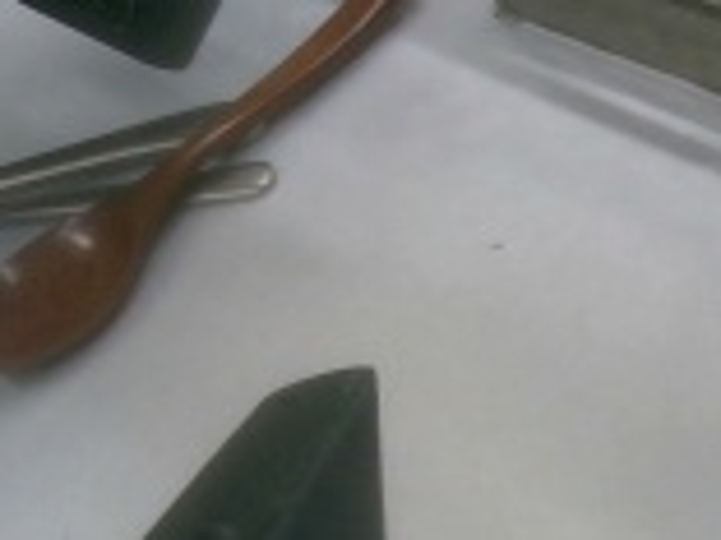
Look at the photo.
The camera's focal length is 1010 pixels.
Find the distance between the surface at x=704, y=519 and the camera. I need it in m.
~0.204m.
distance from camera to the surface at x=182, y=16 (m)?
~0.260m.
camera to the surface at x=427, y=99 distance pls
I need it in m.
~0.314m.
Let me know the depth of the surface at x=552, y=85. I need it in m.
~0.298m.
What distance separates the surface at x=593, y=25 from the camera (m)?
~0.289m.
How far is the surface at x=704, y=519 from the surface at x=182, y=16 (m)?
~0.170m.
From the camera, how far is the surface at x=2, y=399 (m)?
~0.303m.
